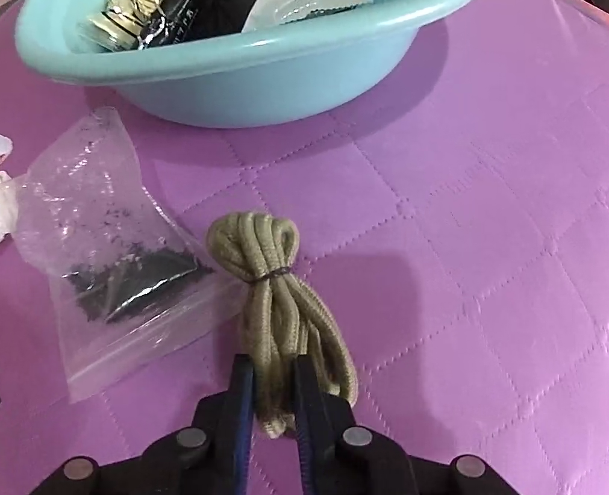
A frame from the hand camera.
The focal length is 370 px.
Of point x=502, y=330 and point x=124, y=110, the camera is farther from point x=124, y=110.
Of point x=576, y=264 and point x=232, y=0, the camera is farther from point x=232, y=0.
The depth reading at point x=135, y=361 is 16 cm.
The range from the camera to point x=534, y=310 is 16 cm.
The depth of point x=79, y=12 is 18 cm.
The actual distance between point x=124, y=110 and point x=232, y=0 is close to 10 cm.
